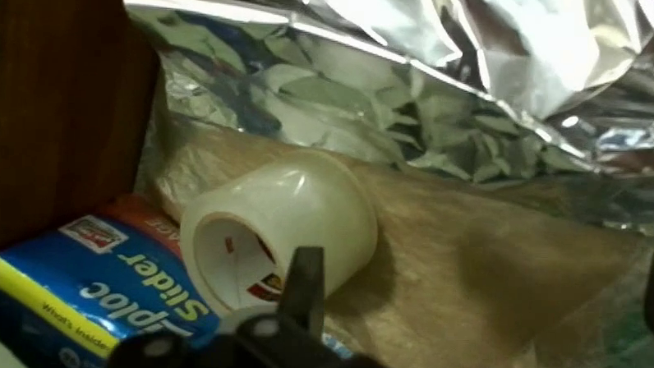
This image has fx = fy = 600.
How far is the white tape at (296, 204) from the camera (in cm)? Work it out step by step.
Physical size ≈ 7.3 cm
Edges: (191, 279), (367, 197)
Size in pixels = √((367 - 191)² + (279 - 197)²) = 194 px
Distance = focal length × physical size / size in pixels = 600 × 7.3 / 194 = 22.6 cm
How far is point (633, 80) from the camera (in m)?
0.164
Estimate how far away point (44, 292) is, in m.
0.235
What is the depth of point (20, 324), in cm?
24.6
